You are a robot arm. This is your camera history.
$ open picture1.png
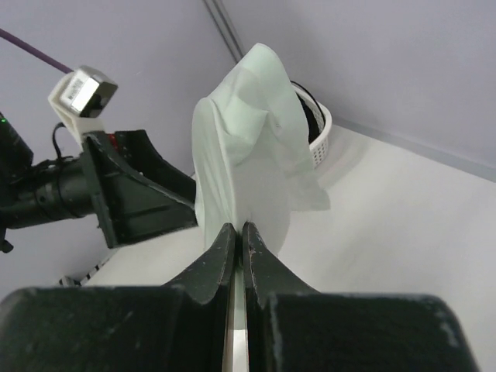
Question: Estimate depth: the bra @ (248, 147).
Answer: 5.8 inches

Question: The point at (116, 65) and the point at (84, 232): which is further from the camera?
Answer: The point at (84, 232)

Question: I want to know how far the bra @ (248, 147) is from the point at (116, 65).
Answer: 24.4 inches

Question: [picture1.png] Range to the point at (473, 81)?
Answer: 16.0 inches

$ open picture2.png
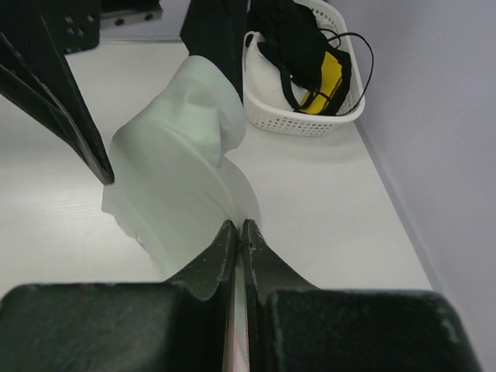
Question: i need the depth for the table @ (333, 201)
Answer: 21.9 inches

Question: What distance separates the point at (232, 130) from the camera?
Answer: 6.4 inches

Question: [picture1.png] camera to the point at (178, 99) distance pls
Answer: 30.0 inches

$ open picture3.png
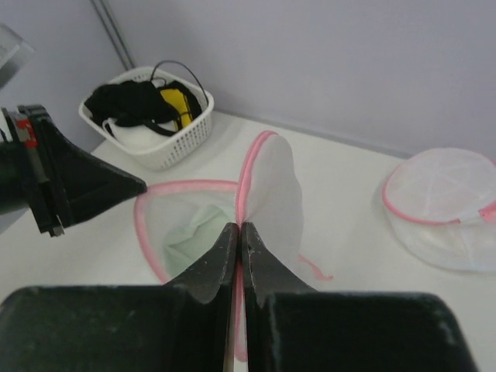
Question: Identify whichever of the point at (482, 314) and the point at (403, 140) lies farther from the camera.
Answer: The point at (403, 140)

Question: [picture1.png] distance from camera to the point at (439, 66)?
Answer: 16.7 inches

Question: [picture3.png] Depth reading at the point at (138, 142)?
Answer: 26.5 inches

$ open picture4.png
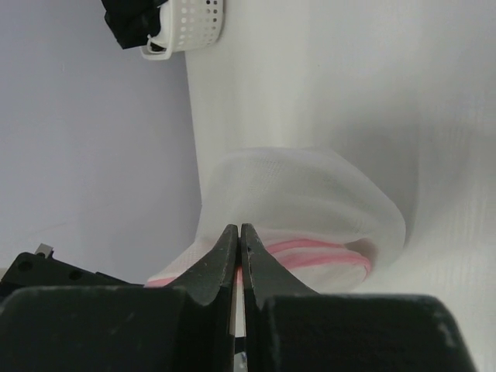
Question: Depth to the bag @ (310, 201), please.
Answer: 7.9 inches

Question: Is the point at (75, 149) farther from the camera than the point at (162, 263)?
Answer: No

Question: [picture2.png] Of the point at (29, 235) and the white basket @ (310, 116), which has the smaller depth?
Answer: The point at (29, 235)

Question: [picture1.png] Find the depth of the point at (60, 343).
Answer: 1.2 inches

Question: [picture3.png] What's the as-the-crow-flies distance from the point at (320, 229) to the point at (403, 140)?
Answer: 10.5 inches

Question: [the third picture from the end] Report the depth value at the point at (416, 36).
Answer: 20.3 inches

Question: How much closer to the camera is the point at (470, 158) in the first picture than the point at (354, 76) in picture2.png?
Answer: 3.5 inches

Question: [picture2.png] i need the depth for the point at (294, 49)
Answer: 21.0 inches

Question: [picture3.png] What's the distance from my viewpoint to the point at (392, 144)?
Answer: 25.0 inches

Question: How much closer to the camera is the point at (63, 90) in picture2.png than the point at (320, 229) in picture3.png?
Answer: 16.3 inches

